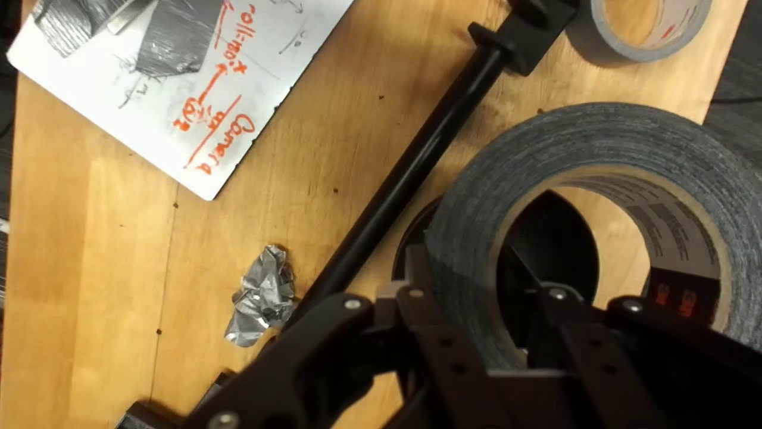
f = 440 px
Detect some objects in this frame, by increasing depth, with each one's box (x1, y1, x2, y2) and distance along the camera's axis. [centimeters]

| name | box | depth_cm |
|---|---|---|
| gray duct tape roll | [426, 103, 762, 369] | 14.3 |
| black metal rod | [284, 45, 505, 329] | 35.2 |
| gray duct tape roll | [566, 0, 711, 66] | 35.6 |
| crumpled silver foil | [224, 245, 295, 347] | 36.9 |
| small whiteboard | [8, 0, 352, 200] | 38.0 |

